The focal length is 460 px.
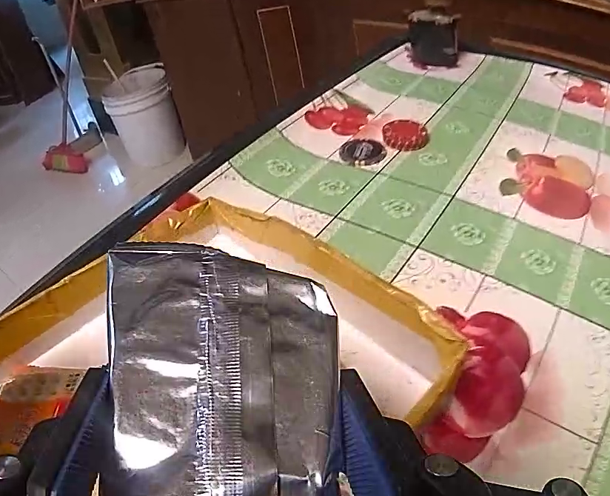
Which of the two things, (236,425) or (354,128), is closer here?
(236,425)

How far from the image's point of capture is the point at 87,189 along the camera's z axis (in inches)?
72.23

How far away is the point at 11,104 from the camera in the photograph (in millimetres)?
3115

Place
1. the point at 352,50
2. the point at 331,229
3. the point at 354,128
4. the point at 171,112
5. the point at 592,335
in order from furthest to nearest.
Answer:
the point at 171,112 → the point at 352,50 → the point at 354,128 → the point at 331,229 → the point at 592,335

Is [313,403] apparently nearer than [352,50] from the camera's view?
Yes

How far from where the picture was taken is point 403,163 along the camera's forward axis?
0.34 m

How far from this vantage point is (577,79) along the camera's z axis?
0.42m

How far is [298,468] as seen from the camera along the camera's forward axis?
0.10m

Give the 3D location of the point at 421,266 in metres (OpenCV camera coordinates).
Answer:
(0.069, 0.011, 0.263)

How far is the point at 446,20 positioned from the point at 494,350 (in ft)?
1.26

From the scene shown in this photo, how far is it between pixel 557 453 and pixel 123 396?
0.18 meters

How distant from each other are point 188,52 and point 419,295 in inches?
58.29

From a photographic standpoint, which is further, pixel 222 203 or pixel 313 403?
pixel 222 203

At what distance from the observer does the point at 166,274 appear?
12.0 centimetres

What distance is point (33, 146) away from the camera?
233.6cm

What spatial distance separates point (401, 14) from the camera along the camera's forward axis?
113.5 centimetres

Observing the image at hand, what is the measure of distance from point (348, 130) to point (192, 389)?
1.058 ft

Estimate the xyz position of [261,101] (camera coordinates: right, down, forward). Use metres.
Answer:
(-0.133, -0.489, 1.470)

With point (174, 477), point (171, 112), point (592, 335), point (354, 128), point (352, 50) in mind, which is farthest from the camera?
point (171, 112)

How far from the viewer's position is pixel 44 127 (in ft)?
8.25

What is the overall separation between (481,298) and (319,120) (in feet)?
0.74

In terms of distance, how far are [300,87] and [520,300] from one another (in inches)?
52.94

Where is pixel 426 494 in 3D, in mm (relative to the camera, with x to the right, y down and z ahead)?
(24, 43, 72)
